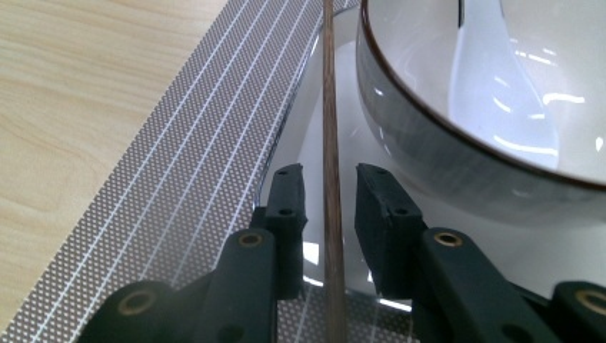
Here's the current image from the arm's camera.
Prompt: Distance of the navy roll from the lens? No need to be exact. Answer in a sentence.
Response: This image doesn't seem to have a navy roll in it.

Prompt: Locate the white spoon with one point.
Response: (499, 79)

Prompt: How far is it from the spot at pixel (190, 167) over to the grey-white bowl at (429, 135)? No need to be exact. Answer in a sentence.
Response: My estimate is 11 centimetres.

